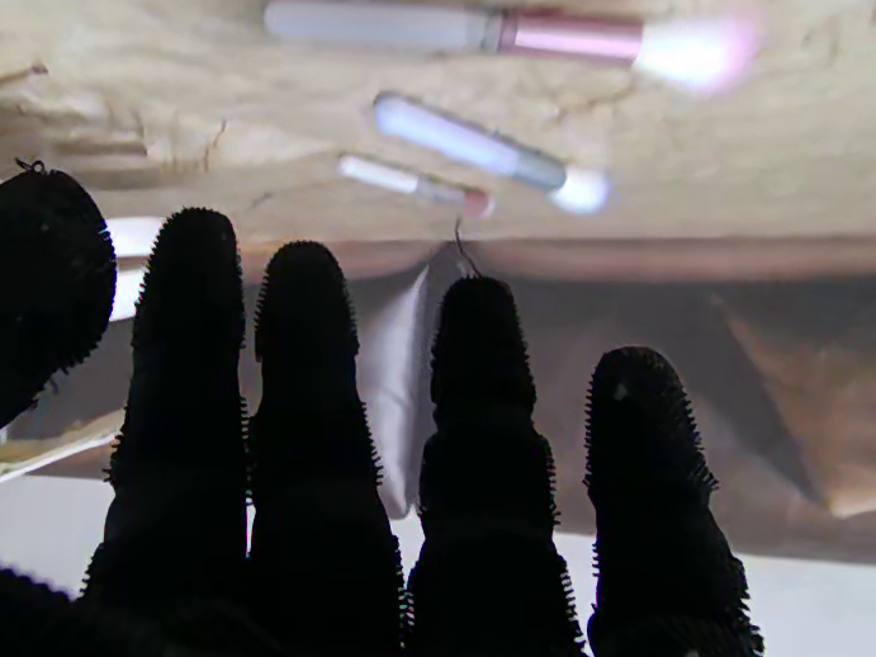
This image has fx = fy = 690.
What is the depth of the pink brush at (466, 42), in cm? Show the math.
Physical size ≈ 13.6 cm
Opposite edges: (273, 33), (753, 56)
Size in pixels = √((753 - 273)² + (56 - 33)²) = 481 px
Depth = focal length × physical size / size in pixels = 690 × 13.6 / 481 = 19.5 cm
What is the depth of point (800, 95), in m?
0.25
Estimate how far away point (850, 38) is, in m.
0.21
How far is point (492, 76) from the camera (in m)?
0.25
